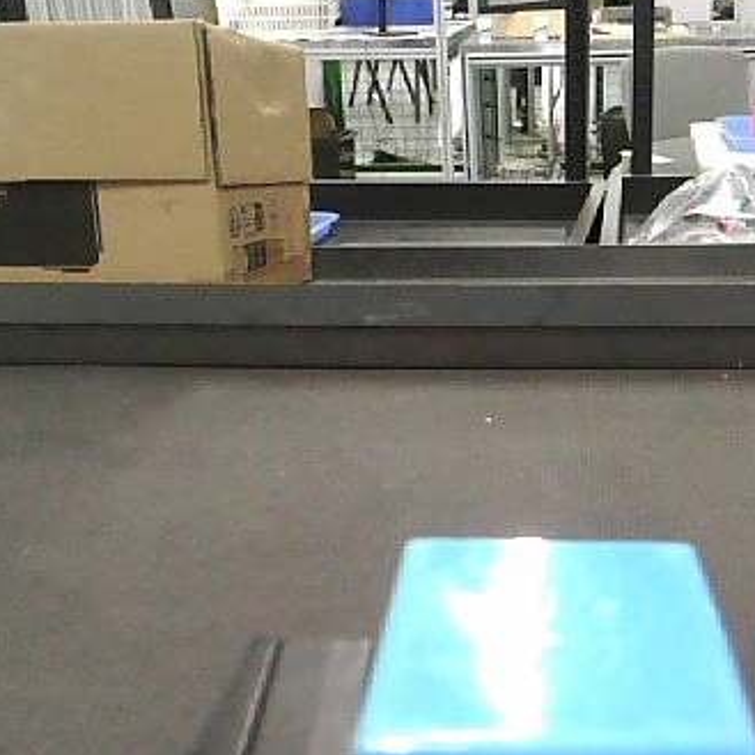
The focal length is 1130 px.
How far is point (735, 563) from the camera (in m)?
0.665
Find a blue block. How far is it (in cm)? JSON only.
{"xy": [558, 751], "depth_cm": 8.3}
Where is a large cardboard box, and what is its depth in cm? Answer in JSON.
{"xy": [3, 150], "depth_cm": 96.6}
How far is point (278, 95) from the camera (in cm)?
108.7
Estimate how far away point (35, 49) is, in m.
0.937
